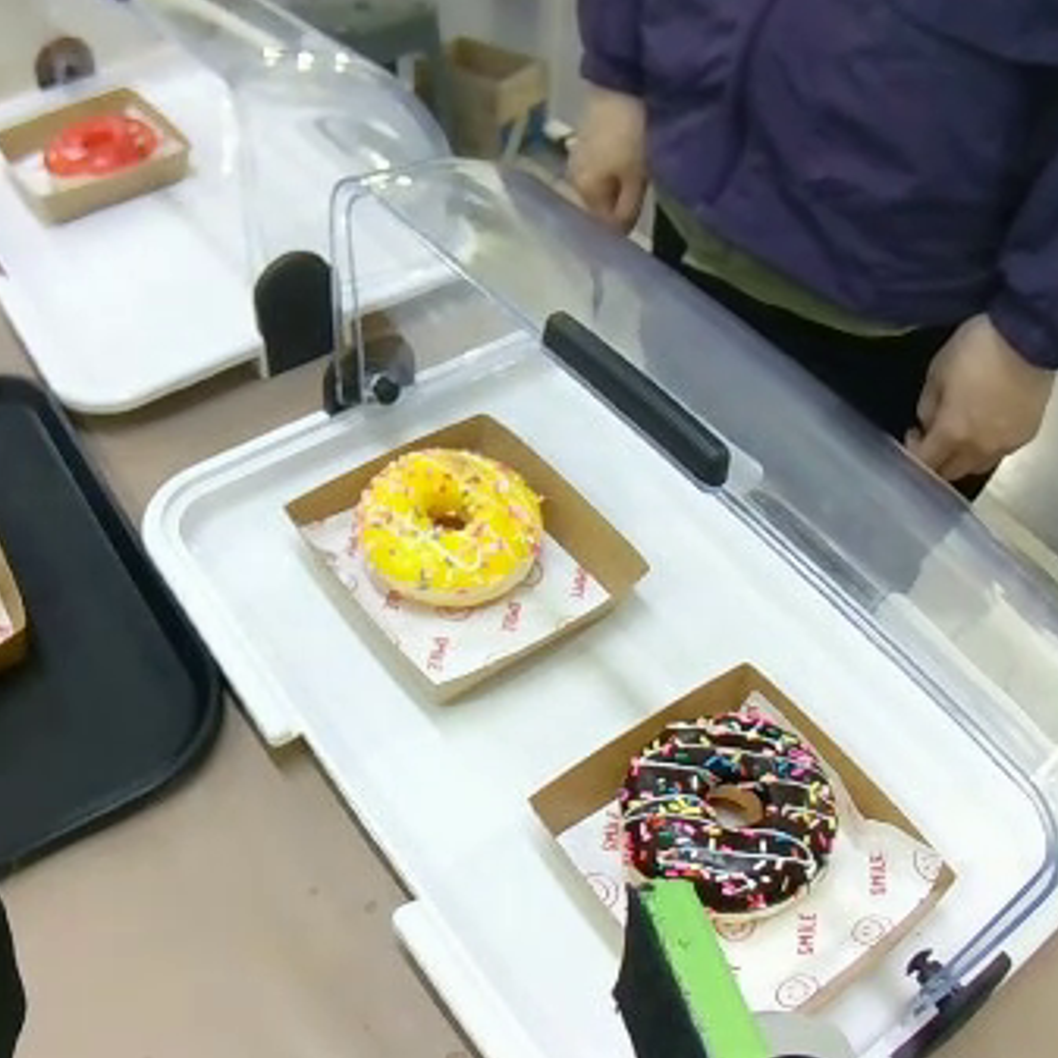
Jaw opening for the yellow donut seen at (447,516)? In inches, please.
3.6 in.

